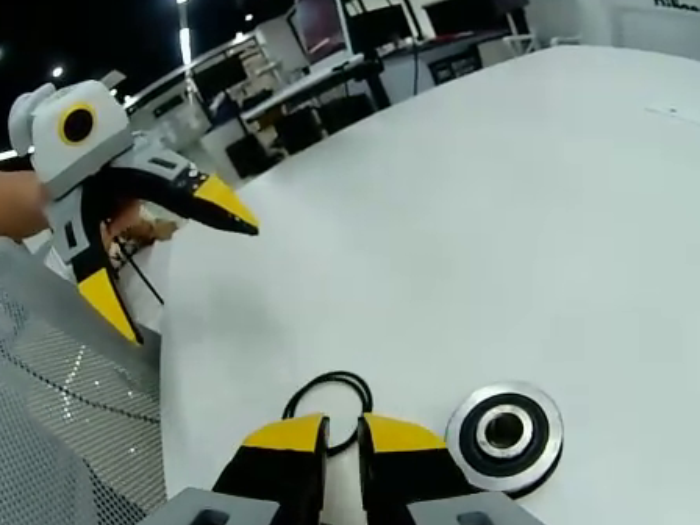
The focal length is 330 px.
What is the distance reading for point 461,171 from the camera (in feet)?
0.917

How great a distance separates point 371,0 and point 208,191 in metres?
4.212

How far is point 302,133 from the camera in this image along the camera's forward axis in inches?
117.38

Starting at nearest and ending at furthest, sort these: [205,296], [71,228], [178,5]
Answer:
1. [71,228]
2. [205,296]
3. [178,5]

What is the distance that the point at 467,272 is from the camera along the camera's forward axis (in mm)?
184

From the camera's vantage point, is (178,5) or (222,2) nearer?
(178,5)

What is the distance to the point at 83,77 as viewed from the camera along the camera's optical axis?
95.74 inches

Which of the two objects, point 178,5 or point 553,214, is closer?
point 553,214

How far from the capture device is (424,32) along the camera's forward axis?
2905 mm

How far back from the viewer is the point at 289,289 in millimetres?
238

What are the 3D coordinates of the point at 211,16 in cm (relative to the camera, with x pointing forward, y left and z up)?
(295.8, 168.9, 300.9)

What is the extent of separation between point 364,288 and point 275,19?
16.360ft

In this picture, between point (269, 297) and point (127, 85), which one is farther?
point (127, 85)

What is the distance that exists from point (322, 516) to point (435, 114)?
1.617ft

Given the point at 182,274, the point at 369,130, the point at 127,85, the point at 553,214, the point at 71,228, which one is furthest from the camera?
the point at 127,85

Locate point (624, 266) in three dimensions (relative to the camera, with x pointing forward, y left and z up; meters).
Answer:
(0.135, -0.150, -0.004)

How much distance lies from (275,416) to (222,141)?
3460mm

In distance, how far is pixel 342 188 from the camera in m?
0.348

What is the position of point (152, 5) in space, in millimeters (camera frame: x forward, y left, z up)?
(2113, 1990, 2577)

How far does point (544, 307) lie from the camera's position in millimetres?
143

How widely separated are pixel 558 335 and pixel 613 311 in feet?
0.108

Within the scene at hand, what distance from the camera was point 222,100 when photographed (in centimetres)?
296.8
